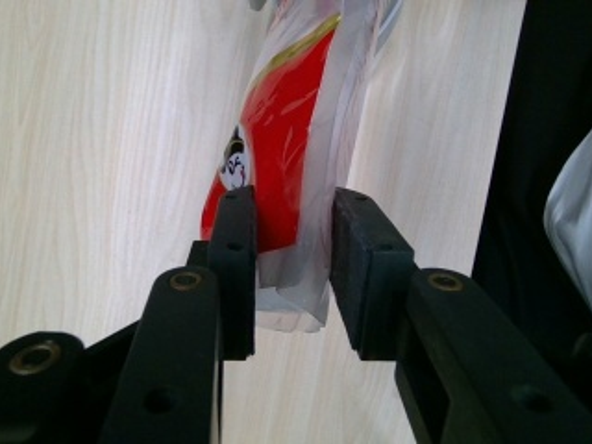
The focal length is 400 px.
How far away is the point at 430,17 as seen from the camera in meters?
0.337

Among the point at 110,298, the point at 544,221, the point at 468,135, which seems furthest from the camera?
the point at 544,221

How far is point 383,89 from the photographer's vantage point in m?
0.341

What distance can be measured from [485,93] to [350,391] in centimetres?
27.2

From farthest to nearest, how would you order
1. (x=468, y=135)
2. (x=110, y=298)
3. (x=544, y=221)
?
1. (x=544, y=221)
2. (x=110, y=298)
3. (x=468, y=135)

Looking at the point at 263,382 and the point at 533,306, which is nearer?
the point at 263,382

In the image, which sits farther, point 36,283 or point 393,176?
point 36,283

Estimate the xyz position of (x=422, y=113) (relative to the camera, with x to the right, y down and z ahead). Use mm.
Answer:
(104, -89, 340)

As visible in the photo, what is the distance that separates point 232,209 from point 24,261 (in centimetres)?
36.3

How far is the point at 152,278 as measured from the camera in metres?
0.359

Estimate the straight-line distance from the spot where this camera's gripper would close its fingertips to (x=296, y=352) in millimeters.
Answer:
264

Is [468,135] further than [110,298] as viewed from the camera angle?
No

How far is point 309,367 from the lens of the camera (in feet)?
1.150

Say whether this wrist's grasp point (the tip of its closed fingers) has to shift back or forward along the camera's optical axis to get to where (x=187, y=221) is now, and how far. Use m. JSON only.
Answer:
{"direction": "forward", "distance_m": 0.243}

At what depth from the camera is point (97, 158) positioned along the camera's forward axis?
1.183 feet

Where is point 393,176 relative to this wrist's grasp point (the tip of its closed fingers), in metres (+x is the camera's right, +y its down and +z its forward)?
(0.079, -0.040, 0.230)

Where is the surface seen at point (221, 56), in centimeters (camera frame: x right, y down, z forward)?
(-6.7, -14.6, 35.0)

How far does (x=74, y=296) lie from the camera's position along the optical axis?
36.5 centimetres

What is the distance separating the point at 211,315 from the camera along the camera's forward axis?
6.7cm

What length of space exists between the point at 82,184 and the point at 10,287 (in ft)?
0.416

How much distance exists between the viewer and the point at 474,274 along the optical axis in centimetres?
42.6

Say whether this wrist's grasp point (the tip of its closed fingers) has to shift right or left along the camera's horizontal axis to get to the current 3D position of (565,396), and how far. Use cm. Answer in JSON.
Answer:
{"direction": "right", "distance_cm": 3.3}

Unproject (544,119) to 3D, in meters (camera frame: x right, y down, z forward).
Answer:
(0.240, -0.099, 0.405)

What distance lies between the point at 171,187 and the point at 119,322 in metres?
0.135

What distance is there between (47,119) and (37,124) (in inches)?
0.44

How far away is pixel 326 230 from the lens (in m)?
0.109

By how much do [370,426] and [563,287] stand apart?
22.6 centimetres
